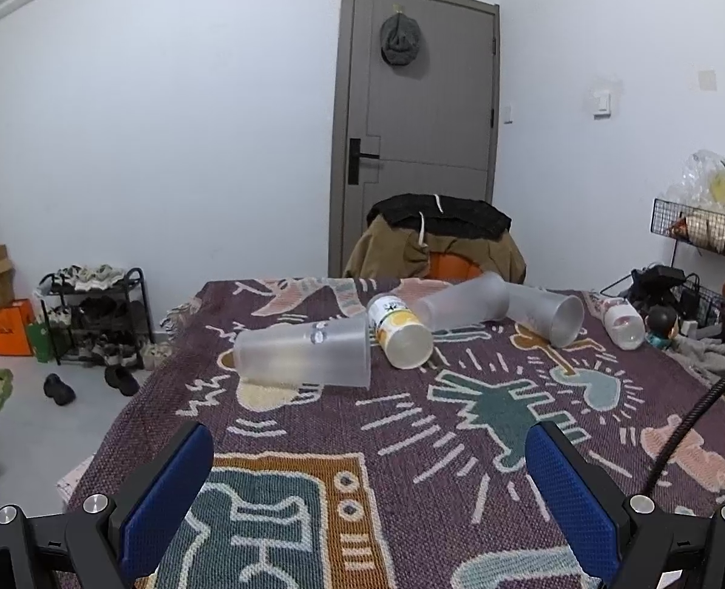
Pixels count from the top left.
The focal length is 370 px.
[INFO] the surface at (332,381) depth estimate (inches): 16.2
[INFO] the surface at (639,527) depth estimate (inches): 2.0
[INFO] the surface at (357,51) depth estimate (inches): 63.5
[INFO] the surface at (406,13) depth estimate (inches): 61.6
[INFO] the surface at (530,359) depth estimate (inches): 19.9
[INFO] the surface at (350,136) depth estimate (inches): 69.5
